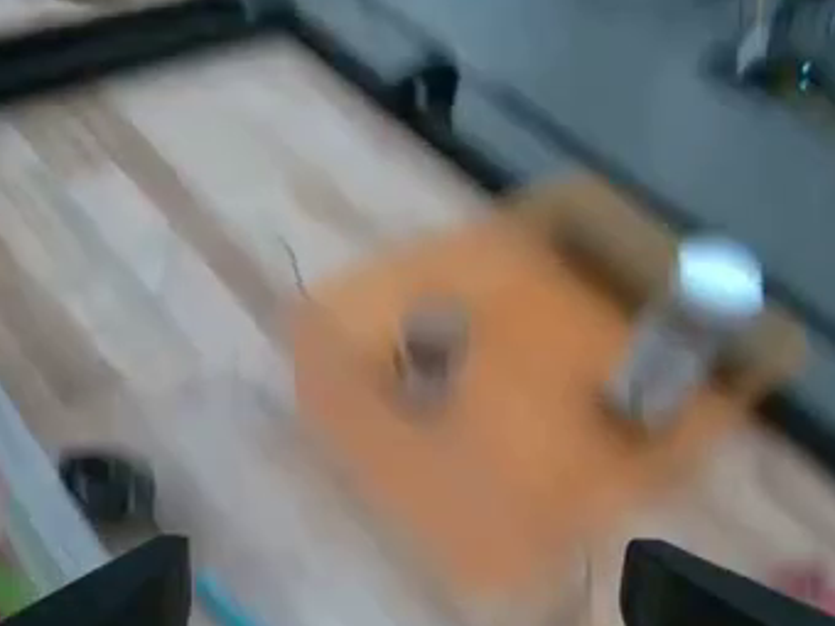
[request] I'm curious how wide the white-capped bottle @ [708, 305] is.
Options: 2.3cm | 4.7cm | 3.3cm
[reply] 4.7cm
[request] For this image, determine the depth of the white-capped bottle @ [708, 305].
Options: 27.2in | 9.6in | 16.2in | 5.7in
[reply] 16.2in
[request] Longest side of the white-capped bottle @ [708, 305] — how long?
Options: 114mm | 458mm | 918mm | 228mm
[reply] 114mm
